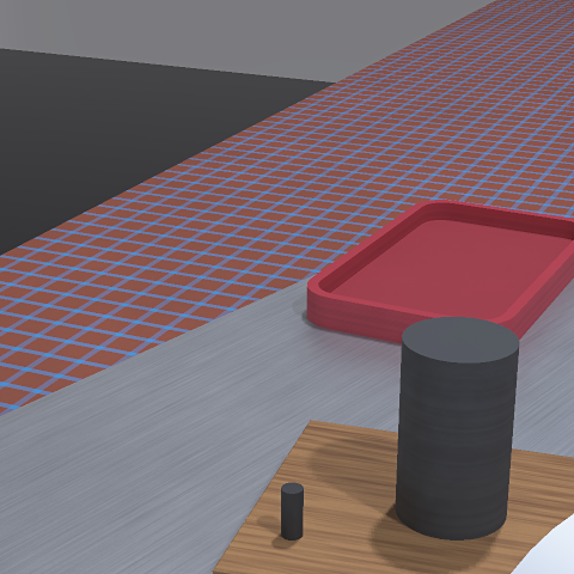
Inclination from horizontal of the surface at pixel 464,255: 0°
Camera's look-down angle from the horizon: 21°
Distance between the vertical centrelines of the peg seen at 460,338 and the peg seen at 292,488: 1.6 inches
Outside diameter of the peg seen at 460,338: 1.1 inches
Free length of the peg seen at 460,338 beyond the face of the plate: 1.8 inches
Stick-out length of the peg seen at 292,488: 0.5 inches
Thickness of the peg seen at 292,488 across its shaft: 0.2 inches
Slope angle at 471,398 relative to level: 90°
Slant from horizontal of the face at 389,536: 0°
